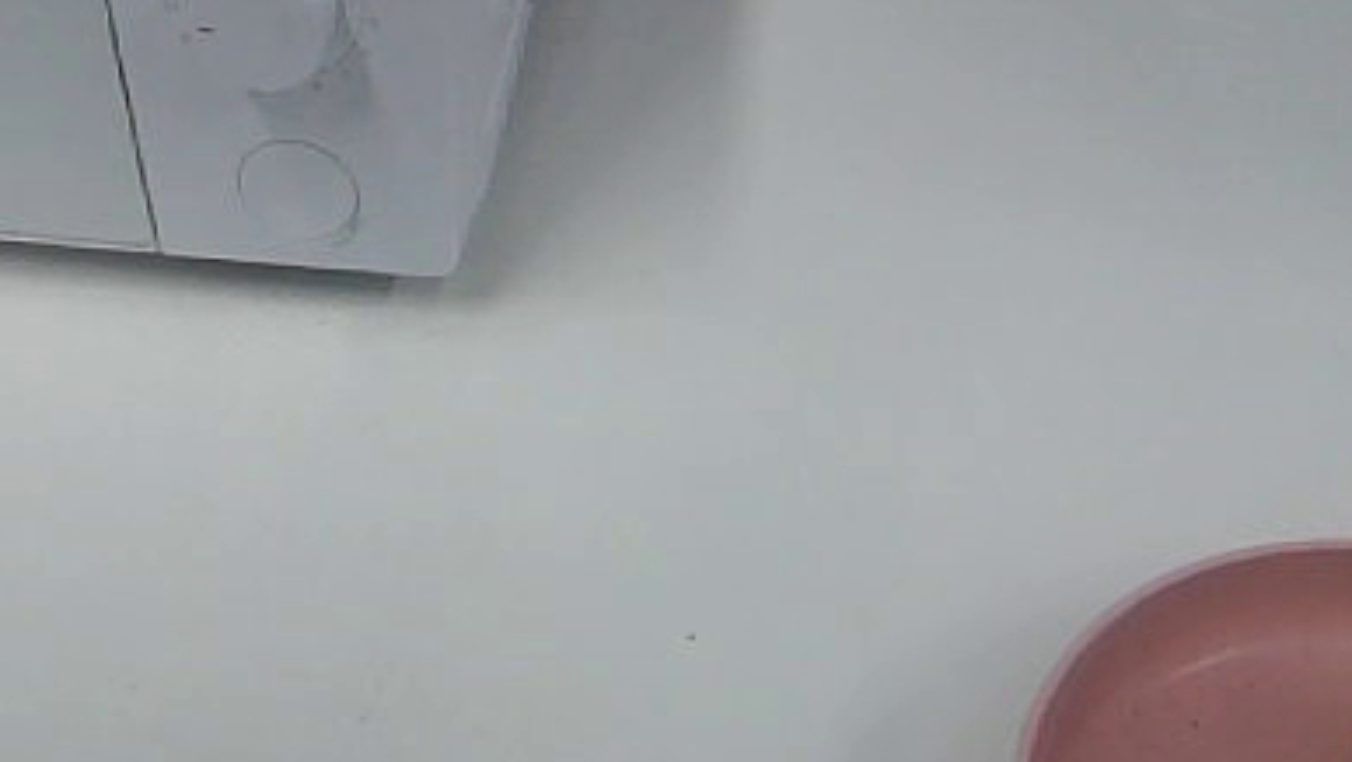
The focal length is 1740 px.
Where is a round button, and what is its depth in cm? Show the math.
Position in the image: (295, 190)
Edges: (242, 192), (358, 192)
Span in pixels = 358 - 242 = 116 px
Real span ≈ 3.3 cm
Depth = focal length * real span / span in pixels = 1740 * 3.3 / 116 = 49.5 cm
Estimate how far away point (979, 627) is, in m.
0.445
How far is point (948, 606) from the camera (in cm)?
45.1
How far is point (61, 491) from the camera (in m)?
0.483
